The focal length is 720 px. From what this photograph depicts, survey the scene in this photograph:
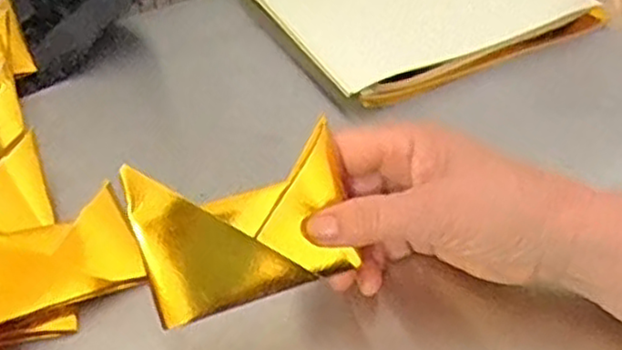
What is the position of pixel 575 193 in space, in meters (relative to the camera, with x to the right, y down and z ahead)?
(0.116, 0.008, 0.323)

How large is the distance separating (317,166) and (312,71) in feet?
0.579

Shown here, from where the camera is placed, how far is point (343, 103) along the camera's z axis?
0.496 m

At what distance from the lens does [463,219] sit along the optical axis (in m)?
0.320

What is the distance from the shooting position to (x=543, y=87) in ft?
1.646

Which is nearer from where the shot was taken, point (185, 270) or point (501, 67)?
point (185, 270)

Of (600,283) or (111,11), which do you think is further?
(111,11)

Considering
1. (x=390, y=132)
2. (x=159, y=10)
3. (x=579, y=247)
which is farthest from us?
(x=159, y=10)

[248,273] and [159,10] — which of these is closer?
[248,273]

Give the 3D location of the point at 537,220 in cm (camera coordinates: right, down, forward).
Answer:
(9.9, 2.0, 31.8)

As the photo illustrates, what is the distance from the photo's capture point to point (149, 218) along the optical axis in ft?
1.049

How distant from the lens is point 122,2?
21.44 inches

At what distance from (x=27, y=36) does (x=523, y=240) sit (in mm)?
414

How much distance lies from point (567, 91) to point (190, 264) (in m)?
0.307

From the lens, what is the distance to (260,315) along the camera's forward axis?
0.381m

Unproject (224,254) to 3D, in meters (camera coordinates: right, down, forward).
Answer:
(-0.039, 0.036, 0.326)

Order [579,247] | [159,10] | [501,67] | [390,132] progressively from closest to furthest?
1. [579,247]
2. [390,132]
3. [501,67]
4. [159,10]

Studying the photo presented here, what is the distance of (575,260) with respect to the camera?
1.064ft

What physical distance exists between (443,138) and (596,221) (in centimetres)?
7.6

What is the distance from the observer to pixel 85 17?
1.782 feet

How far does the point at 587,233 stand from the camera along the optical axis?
317 millimetres

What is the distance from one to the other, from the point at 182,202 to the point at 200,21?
31.1 centimetres
